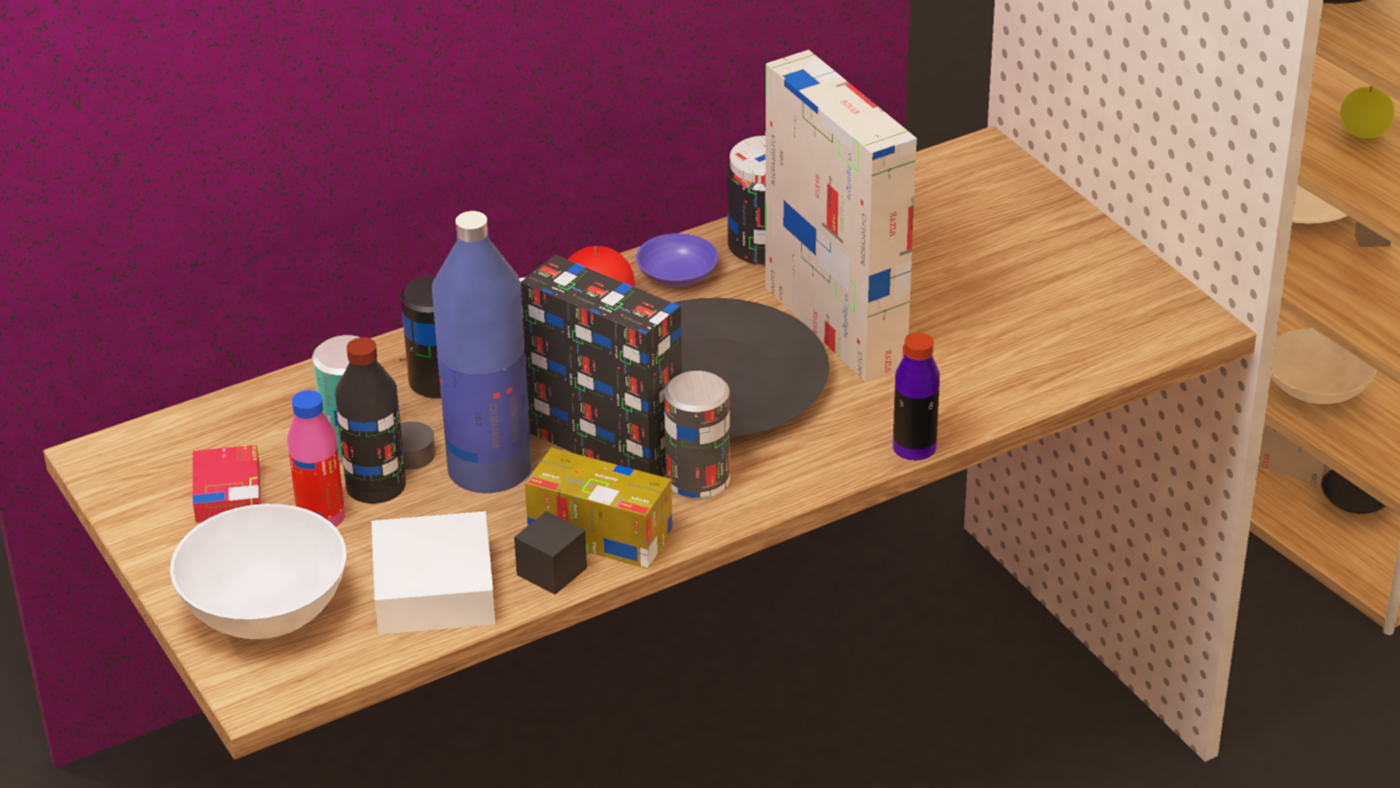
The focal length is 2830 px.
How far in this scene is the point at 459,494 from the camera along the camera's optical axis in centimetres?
292.8

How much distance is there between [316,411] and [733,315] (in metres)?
0.549

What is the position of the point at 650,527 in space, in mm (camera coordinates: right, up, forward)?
(-49, -132, 2808)

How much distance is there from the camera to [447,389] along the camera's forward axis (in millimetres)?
2866

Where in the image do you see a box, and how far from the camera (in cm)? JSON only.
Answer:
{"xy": [838, 213], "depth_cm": 299.7}

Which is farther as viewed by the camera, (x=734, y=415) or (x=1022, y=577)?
(x=1022, y=577)

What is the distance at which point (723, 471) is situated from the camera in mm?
2907

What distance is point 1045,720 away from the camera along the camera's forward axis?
3.587 meters

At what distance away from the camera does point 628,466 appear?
2935 mm

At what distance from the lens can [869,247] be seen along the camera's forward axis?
2.961 m

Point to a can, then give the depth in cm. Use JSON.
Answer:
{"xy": [697, 434], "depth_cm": 286.0}

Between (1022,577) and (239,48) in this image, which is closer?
(239,48)

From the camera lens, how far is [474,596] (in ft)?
9.002

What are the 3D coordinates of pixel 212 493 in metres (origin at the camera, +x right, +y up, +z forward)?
(-0.498, -0.102, 2.893)

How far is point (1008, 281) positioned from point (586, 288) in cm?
57.8

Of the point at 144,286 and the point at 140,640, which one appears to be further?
the point at 140,640

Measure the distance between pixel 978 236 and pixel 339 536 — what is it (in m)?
0.906

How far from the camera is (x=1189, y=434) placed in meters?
3.317

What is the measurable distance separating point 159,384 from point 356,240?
0.285m
